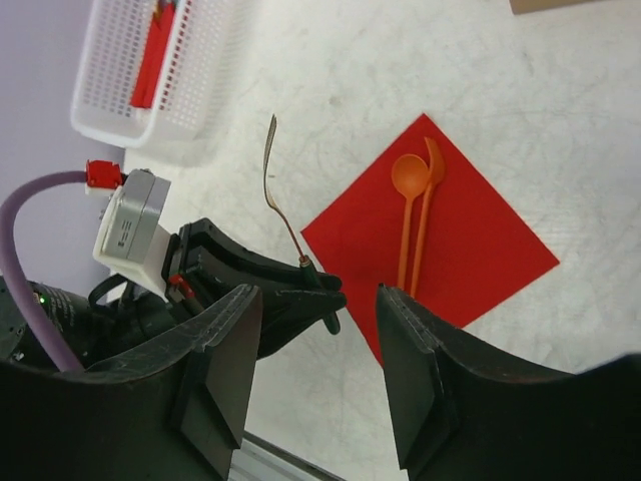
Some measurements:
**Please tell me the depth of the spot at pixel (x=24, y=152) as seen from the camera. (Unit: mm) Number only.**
651

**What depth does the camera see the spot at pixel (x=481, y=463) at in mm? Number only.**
62

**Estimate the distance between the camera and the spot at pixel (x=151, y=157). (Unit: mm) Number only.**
708

